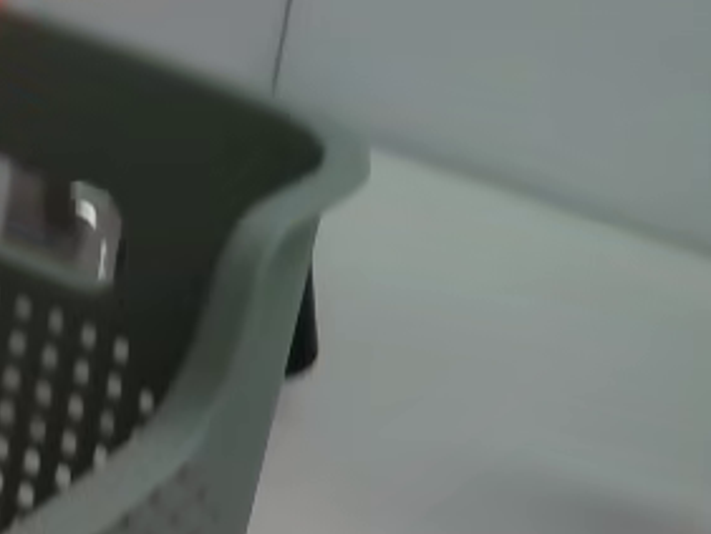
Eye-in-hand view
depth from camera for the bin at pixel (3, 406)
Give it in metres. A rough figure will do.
0.41 m
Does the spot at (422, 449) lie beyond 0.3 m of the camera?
yes
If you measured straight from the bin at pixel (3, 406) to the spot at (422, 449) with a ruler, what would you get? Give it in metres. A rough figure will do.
0.23 m
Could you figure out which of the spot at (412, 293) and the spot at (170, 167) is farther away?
the spot at (412, 293)
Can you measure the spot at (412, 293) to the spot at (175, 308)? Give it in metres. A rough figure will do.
0.38 m
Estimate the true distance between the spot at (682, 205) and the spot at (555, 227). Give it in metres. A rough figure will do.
0.08 m
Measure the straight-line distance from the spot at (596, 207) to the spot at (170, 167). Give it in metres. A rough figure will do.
0.57 m
